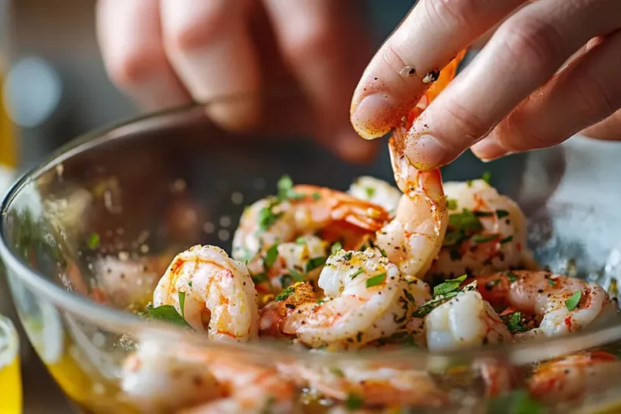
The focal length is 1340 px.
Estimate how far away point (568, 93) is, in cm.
39.5
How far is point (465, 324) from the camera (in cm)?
37.6
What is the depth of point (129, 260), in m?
0.488
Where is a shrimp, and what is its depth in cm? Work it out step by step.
Pixel: (415, 198)
Opposite edges: (408, 274), (460, 52)
Span in pixels = sqrt((460 - 408)**2 + (274 - 52)**2) = 228 px
Real span ~ 7.2 cm
Distance = focal length * real span / span in pixels = 1340 * 7.2 / 228 = 42.3 cm
